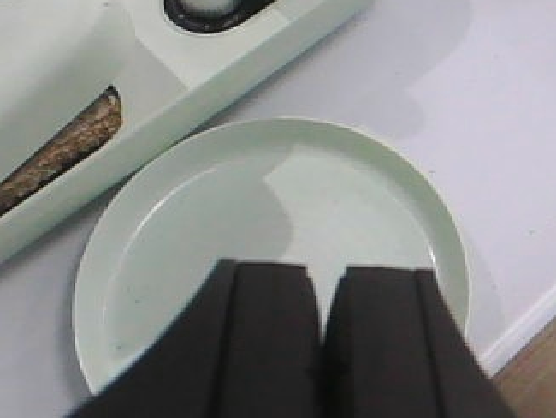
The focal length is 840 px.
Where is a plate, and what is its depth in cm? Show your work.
Position in the image: (295, 191)
Edge pixels: (77, 272), (446, 208)
Apparent span = sqrt((446 - 77)**2 + (272 - 208)**2) = 375 px
Physical span ~ 17.9 cm
Distance from the camera = focal length * physical span / apparent span = 840 * 17.9 / 375 = 40.1 cm
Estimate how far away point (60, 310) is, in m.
0.41
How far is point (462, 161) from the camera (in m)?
0.45
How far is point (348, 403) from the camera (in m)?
0.08
